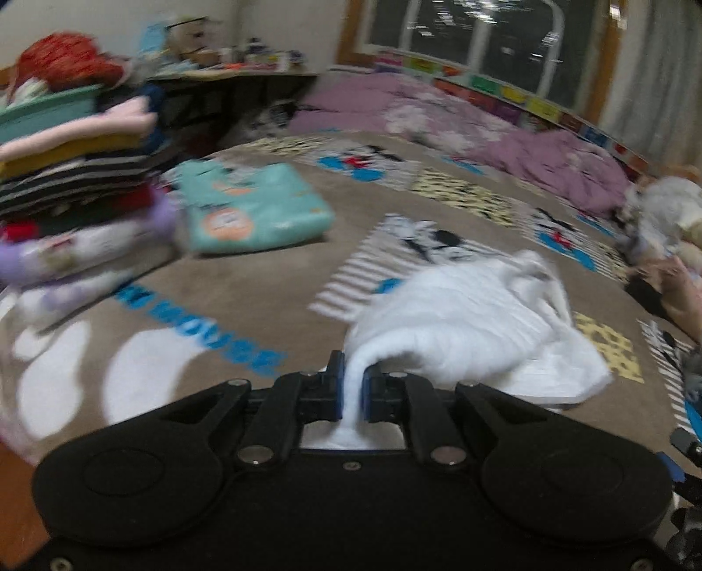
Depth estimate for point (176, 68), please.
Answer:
0.916 m
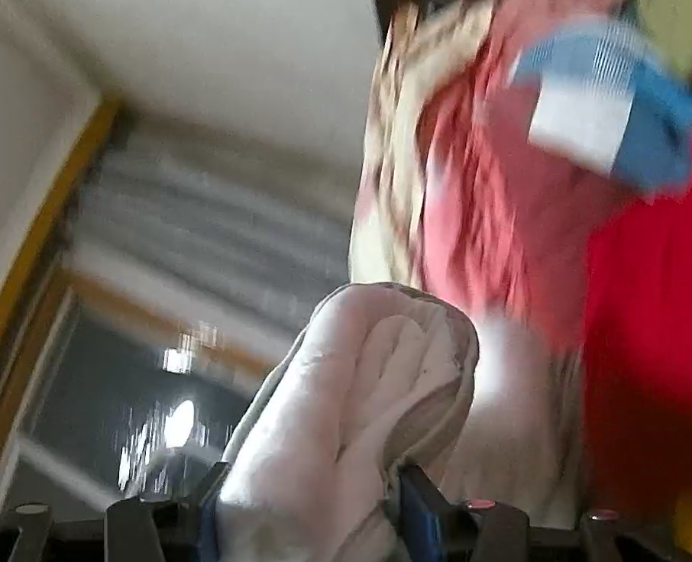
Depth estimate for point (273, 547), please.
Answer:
0.107 m
